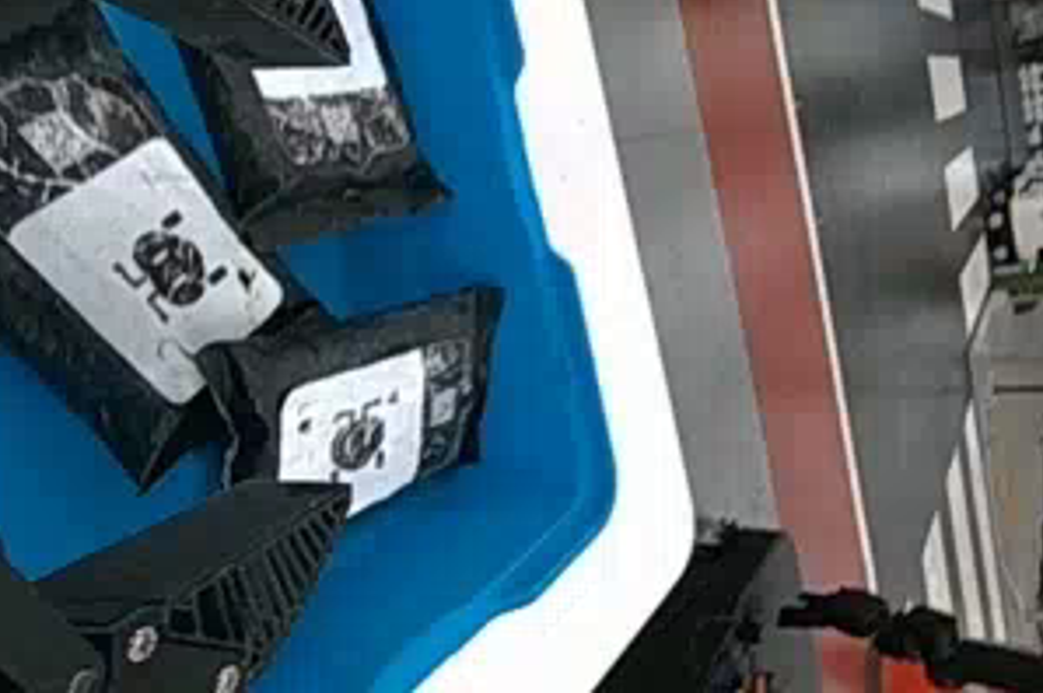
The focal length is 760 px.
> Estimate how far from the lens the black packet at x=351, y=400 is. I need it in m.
about 0.272 m
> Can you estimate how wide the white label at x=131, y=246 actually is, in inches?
about 2.3 in
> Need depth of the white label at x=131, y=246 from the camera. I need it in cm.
about 22.0 cm
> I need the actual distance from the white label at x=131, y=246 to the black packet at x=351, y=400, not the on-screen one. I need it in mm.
about 88 mm
